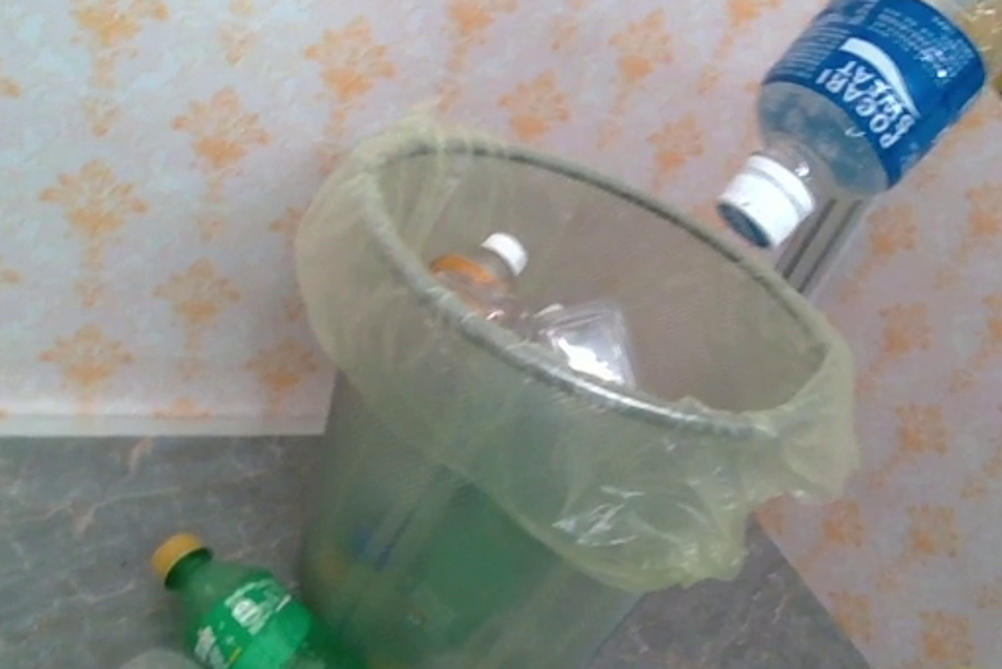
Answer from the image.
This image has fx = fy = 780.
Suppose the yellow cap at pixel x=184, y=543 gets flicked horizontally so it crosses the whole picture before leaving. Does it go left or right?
right
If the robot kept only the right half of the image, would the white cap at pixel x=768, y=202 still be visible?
yes
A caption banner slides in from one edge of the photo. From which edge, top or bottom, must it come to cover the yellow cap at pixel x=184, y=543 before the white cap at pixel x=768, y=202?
bottom
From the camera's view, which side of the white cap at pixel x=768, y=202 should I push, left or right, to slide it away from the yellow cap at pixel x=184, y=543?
left
